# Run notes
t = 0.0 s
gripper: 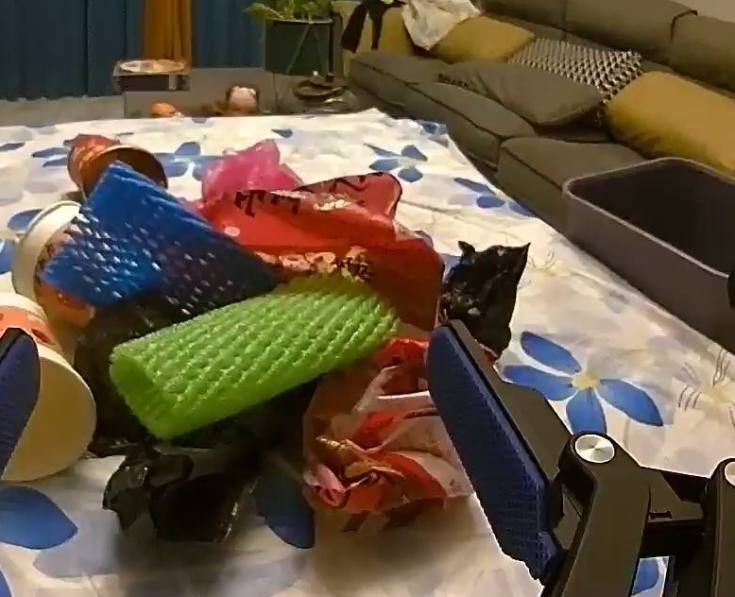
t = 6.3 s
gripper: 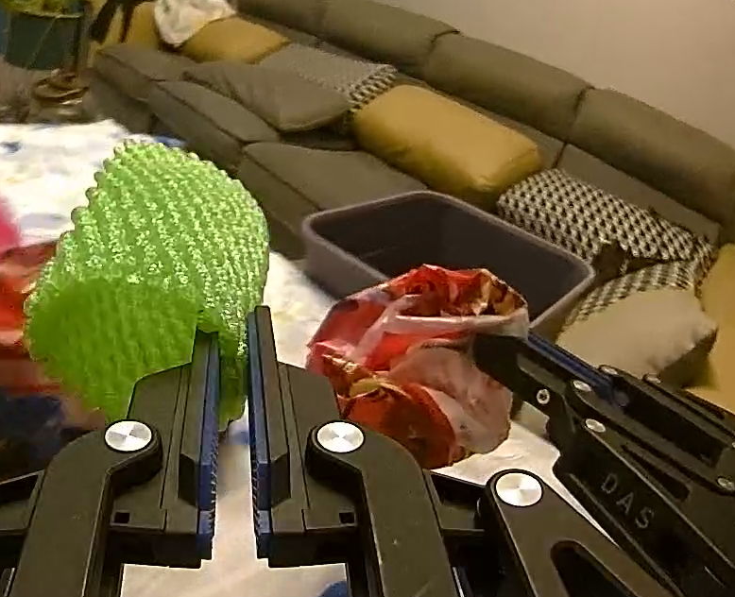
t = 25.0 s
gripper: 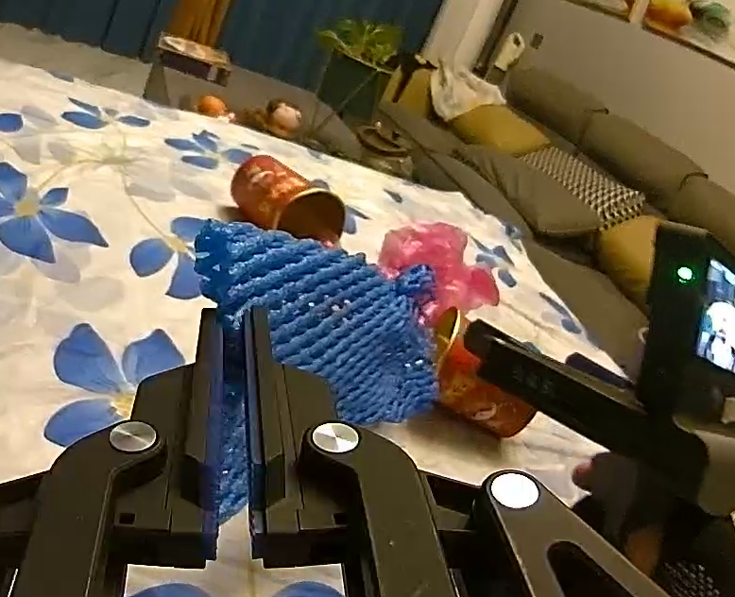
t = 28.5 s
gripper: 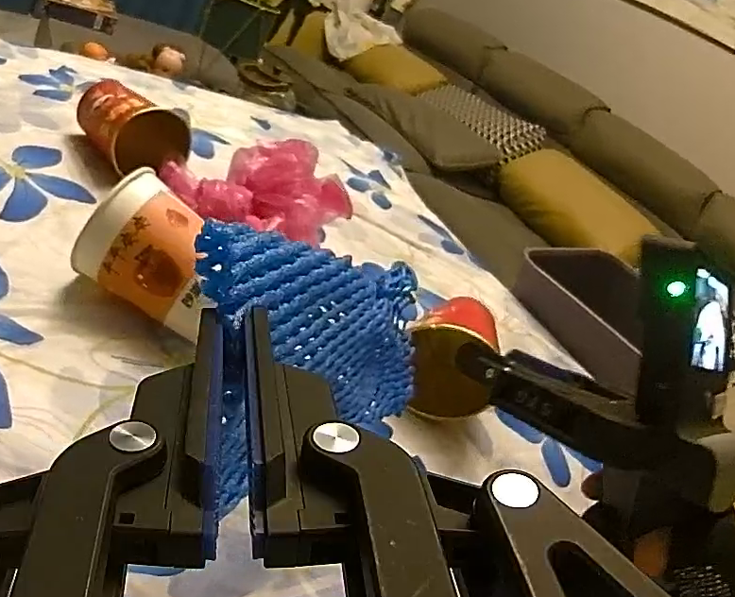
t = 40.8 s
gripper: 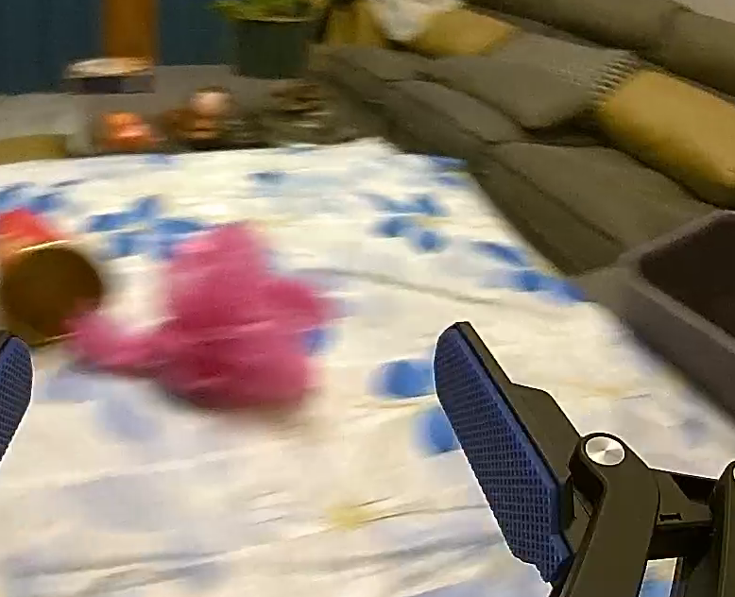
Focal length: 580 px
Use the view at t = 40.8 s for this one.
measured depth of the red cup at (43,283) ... 28 cm
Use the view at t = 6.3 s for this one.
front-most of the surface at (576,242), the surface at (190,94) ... The surface at (576,242)
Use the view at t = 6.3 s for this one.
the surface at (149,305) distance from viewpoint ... 11 cm
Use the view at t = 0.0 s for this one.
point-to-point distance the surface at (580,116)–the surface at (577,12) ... 70 cm
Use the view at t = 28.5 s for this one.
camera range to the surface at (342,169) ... 66 cm
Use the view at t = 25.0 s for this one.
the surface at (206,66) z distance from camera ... 162 cm
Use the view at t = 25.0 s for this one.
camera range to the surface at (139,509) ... 7 cm
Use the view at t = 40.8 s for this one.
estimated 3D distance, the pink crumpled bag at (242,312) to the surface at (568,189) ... 130 cm
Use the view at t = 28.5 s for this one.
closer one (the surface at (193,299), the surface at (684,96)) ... The surface at (193,299)
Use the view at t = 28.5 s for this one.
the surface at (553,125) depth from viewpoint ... 225 cm
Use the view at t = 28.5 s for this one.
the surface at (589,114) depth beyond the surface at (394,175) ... 140 cm
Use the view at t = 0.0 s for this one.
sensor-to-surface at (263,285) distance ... 32 cm
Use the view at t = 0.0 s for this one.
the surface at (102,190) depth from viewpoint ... 28 cm
